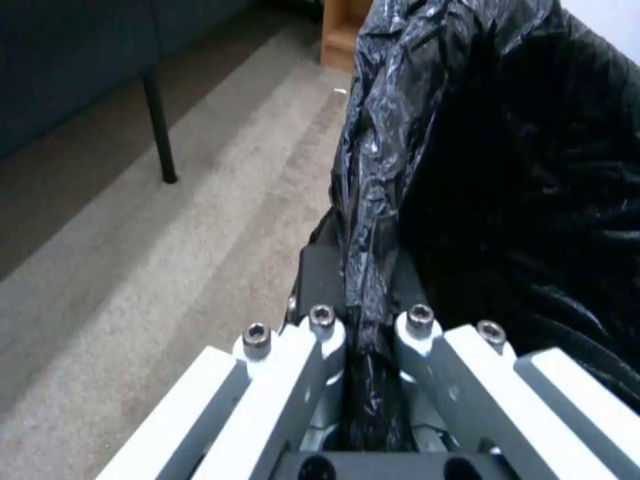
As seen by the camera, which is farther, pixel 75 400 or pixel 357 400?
pixel 75 400

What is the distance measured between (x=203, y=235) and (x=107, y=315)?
18.0cm

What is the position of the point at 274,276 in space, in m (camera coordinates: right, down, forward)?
(-0.075, 0.045, 0.551)

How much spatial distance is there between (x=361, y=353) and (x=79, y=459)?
1.417ft

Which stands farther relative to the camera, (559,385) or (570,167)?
(570,167)

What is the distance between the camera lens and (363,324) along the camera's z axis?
96 millimetres

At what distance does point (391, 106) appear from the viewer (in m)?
0.12

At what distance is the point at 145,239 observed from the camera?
580 mm

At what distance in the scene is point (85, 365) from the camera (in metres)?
0.44

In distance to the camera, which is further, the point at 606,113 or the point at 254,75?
the point at 254,75

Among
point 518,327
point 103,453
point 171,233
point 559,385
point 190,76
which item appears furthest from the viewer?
point 190,76

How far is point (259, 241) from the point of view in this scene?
598 millimetres

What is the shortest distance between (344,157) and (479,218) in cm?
11.9

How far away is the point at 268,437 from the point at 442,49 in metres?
0.13

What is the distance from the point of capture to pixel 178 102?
2.866 feet

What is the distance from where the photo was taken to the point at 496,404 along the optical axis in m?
0.07

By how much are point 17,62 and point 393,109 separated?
43.2cm

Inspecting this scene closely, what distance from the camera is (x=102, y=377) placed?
0.43 m

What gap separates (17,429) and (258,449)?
0.49m

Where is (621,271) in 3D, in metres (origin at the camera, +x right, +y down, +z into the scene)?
(0.172, 0.013, 0.184)

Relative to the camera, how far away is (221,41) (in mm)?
1149

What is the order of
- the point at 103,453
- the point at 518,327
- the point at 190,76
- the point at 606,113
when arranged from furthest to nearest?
the point at 190,76 → the point at 103,453 → the point at 518,327 → the point at 606,113

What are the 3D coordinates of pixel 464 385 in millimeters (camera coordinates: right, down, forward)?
(33, 25, 74)
